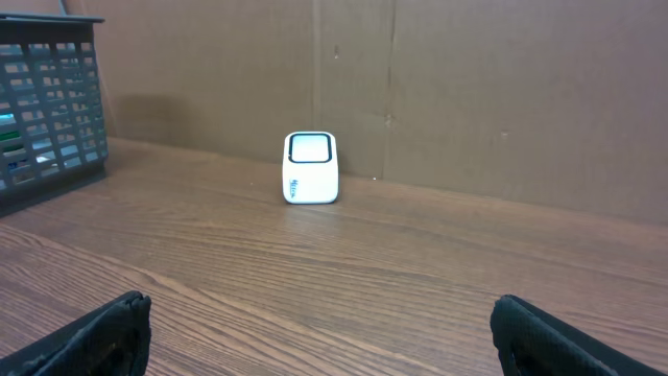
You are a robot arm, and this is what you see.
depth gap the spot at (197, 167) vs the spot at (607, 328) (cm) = 38
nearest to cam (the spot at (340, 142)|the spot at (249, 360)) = spot at (249, 360)
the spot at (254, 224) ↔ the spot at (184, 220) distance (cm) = 11
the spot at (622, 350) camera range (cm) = 30
